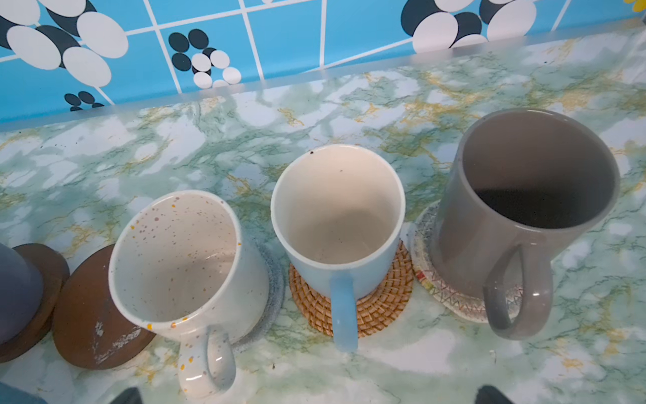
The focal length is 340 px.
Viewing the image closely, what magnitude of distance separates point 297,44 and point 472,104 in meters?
0.221

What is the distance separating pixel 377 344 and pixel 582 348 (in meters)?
0.146

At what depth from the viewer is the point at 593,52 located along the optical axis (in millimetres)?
393

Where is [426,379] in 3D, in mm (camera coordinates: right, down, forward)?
(76, 124, 252)

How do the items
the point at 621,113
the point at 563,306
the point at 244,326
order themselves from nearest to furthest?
the point at 244,326, the point at 563,306, the point at 621,113

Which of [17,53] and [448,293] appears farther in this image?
[17,53]

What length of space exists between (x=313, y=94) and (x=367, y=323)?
0.853ft

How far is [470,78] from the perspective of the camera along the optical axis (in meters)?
0.394

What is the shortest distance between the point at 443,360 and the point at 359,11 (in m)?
0.361

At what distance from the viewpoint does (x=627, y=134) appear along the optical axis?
0.337 metres

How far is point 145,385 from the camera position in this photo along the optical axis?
0.271 metres

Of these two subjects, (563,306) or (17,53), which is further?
(17,53)

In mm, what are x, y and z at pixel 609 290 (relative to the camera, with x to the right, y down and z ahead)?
(219, 65, 270)

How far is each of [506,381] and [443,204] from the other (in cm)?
13.0

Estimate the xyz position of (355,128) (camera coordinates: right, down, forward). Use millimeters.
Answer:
(36, -75, 378)

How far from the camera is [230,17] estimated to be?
40.3 centimetres

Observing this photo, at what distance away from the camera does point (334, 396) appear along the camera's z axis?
0.829ft

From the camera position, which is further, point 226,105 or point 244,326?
point 226,105

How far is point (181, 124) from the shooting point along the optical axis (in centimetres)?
41.5

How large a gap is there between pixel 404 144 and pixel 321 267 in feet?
0.699

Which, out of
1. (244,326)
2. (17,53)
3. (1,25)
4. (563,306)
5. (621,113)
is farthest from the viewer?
(17,53)

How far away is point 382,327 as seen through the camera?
0.268 meters

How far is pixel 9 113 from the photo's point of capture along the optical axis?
18.89 inches
